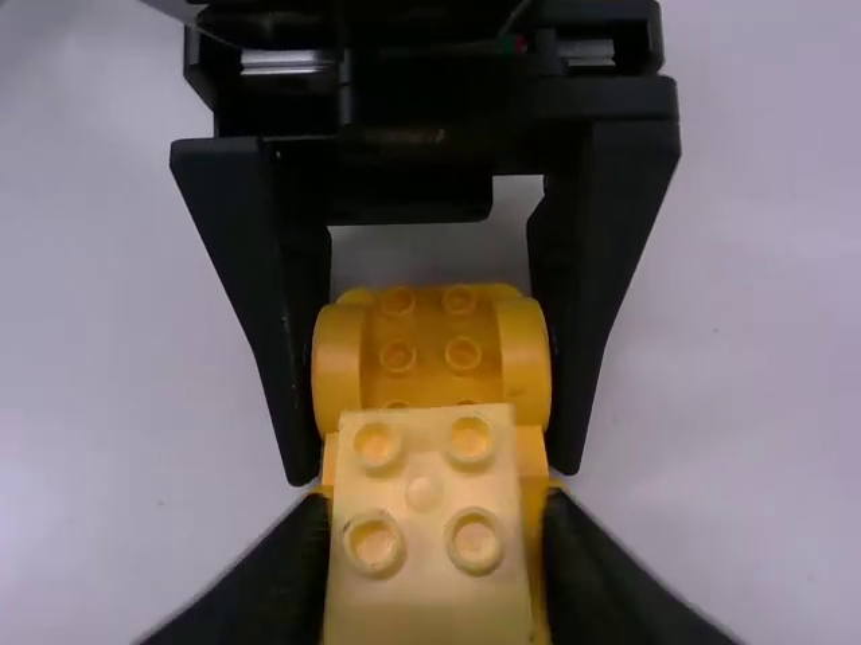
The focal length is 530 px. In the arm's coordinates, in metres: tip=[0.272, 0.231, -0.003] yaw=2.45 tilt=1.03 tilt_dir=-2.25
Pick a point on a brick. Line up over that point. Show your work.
Brick: pixel (424, 538)
Spot straight below the gripper: (436, 521)
Gap right in the picture ≈ -0.001 m
Gap up in the picture ≈ -0.005 m
Picture right, in the arm's axes = (cos(yaw), sin(yaw)) = (cos(2.45), sin(2.45)) = (-0.770, 0.638)
Picture up, in the arm's axes = (-sin(yaw), cos(yaw)) = (-0.638, -0.770)
Move = gap right × picture right + gap up × picture up = -0.001 × (-0.770, 0.638) + (-0.005) × (-0.638, -0.770) = (0.004, 0.003) m
Goal = tip + move = (0.272, 0.231) + (0.004, 0.003) = (0.276, 0.234) m
Distance to move = √(0.004² + 0.003²) = 0.005 m
Lined up already (within 0.02 m)? 0.005 < 0.02, so yes
